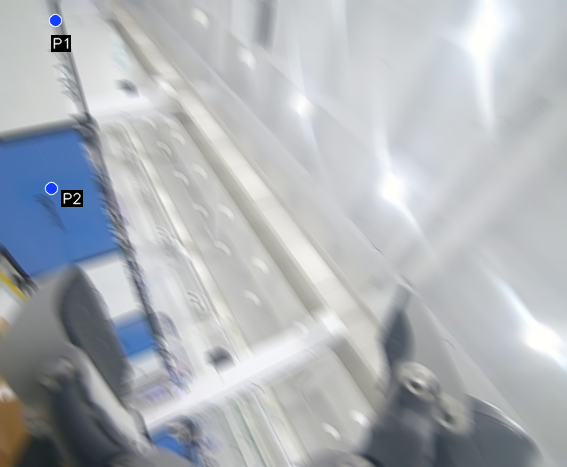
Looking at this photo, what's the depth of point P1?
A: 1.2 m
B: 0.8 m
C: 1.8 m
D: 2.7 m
C
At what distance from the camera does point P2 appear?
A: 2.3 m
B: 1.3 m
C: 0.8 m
A
